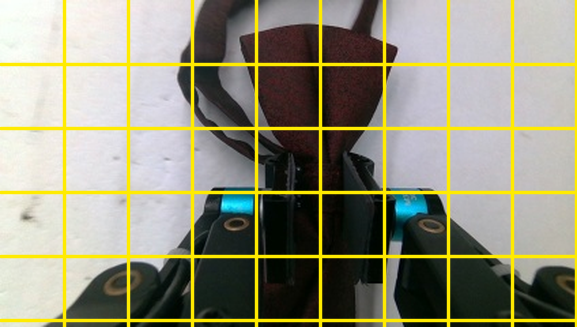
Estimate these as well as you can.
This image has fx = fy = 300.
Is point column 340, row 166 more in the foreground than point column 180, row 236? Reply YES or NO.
YES
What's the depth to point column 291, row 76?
10.2 centimeters
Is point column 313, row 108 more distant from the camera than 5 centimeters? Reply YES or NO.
YES
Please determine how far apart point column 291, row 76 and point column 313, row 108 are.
1.3 centimeters
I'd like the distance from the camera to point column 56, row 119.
14.3 centimeters
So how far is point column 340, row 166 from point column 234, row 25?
8.0 centimeters
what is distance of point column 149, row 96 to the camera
13.8 centimeters
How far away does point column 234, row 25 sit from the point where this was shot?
12.8 centimeters
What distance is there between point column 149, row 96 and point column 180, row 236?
6.7 centimeters
